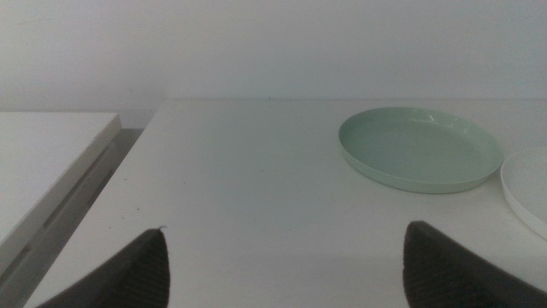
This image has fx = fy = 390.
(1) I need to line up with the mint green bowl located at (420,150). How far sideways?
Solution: right 17.8 cm
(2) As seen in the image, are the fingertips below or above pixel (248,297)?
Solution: above
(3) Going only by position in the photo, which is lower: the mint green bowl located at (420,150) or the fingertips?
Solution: the fingertips
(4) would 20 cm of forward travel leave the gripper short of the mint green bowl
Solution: yes
